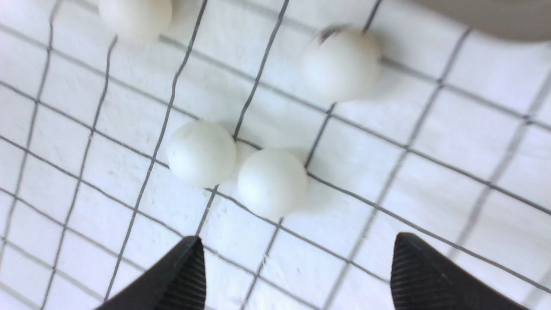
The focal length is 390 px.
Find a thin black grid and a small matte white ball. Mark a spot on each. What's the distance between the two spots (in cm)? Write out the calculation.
Thin black grid: at (515, 113), depth: about 20.6 cm
Small matte white ball: at (201, 147), depth: about 22.2 cm
Difference in the image plane: about 16.9 cm
Depth difference = 22.2 - 20.6 = 1.6 cm
Total distance = sqrt(difference in the image plane^2 + depth difference^2) = sqrt(16.9^2 + 1.6^2) = 17.0 cm
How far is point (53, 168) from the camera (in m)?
0.282
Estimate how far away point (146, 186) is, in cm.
26.7
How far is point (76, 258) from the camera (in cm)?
29.2
